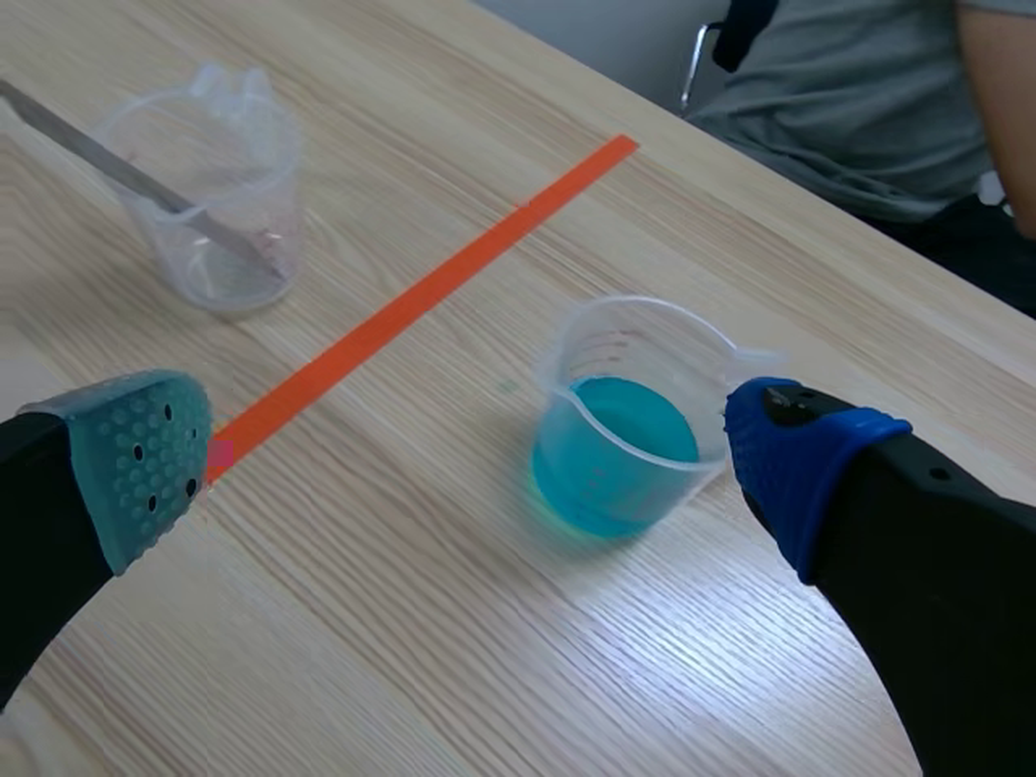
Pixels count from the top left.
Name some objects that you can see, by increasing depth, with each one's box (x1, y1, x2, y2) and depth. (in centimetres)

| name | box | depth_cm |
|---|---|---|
| orange tape strip | [207, 136, 638, 482] | 31.8 |
| empty clear plastic cup | [533, 296, 782, 537] | 31.9 |
| empty clear plastic cup | [94, 65, 301, 311] | 34.5 |

